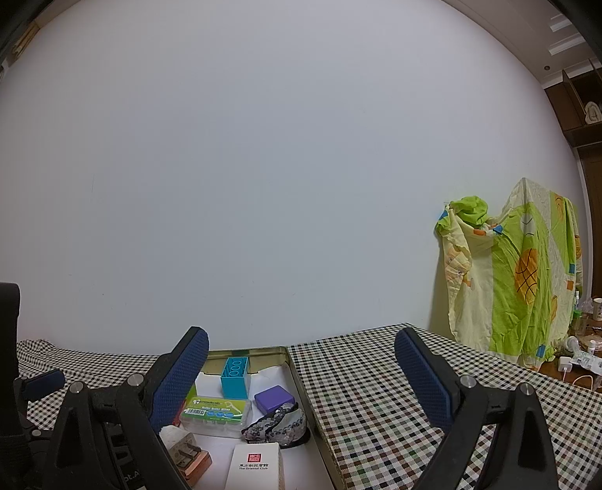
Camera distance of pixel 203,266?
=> roughly 443 mm
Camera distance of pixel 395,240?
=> roughly 512 mm
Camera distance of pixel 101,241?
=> roughly 393 mm
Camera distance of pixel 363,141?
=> roughly 480 mm
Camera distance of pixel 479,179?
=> roughly 545 mm
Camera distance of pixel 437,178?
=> roughly 520 mm
